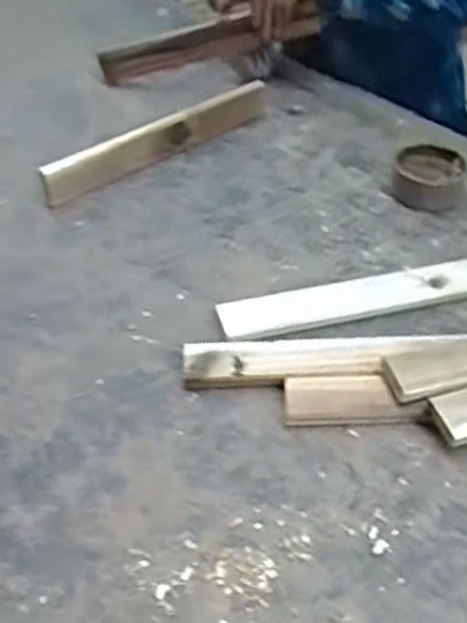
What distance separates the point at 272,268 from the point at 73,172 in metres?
0.276

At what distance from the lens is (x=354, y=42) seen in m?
1.065

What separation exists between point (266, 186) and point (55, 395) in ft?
1.231

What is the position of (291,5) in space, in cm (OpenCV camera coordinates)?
(7.9, -41.1, 96.8)

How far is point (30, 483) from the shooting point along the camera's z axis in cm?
61.1

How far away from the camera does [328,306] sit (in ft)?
2.405

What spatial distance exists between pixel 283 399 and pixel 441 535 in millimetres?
189

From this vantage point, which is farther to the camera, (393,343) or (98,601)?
(393,343)

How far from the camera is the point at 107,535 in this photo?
0.566 m

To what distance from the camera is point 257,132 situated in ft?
3.266

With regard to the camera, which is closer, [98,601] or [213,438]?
[98,601]

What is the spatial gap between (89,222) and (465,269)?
17.57 inches

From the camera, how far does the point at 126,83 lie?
3.510ft

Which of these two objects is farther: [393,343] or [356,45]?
[356,45]

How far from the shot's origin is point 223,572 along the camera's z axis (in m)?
0.542

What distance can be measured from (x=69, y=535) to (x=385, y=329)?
0.364 meters

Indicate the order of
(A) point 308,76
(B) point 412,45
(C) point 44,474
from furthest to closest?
1. (A) point 308,76
2. (B) point 412,45
3. (C) point 44,474

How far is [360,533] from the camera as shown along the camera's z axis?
56.6 centimetres

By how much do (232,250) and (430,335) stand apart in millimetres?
269

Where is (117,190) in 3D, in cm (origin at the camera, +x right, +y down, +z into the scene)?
(-14.8, -15.3, 91.2)

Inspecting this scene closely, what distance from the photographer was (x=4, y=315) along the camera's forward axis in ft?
2.449

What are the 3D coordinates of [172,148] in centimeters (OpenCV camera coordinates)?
(-7.9, -21.3, 93.8)

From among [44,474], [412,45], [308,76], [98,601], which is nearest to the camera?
[98,601]
